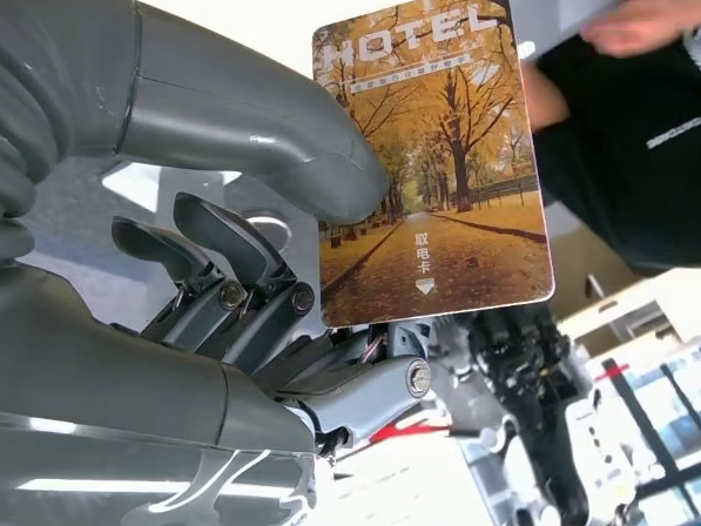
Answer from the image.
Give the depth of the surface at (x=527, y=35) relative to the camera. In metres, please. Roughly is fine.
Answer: roughly 0.54 m
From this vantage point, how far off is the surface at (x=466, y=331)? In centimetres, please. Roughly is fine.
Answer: roughly 190 cm
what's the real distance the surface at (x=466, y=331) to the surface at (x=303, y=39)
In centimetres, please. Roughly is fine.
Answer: roughly 159 cm
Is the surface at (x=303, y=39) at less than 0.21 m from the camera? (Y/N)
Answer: N
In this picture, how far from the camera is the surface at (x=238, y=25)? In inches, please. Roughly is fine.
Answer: roughly 17 in
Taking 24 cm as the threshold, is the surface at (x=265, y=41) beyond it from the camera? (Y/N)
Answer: Y
